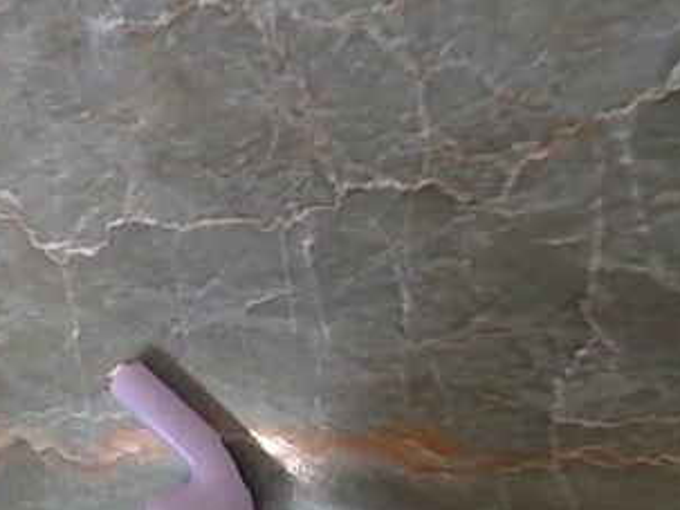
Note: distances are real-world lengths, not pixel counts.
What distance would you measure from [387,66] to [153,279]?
42 millimetres

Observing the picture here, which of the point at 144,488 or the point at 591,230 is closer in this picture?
the point at 591,230

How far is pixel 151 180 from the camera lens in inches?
4.59

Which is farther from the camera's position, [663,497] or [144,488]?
[144,488]

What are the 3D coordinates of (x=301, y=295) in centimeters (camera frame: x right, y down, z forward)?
(-0.5, 0.5, 11.0)

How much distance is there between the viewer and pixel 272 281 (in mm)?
112

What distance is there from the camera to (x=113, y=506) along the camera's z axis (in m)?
0.126

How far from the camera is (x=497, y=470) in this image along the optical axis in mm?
103

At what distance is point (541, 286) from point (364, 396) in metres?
0.025

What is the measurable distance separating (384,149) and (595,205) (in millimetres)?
24

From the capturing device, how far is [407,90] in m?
0.102

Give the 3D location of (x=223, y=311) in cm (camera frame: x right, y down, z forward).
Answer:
(-1.5, 0.7, 11.5)

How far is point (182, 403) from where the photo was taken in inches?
4.63

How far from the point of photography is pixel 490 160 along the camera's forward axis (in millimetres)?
99

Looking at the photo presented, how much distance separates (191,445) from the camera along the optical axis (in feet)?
0.375

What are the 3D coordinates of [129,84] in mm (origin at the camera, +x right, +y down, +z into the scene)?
(-28, -22, 116)

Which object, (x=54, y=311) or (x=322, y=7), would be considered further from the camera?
(x=54, y=311)

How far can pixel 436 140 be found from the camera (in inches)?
4.00

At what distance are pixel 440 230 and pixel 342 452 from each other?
0.101 feet

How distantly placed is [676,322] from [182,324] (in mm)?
60

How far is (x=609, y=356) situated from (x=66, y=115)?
7.7 centimetres
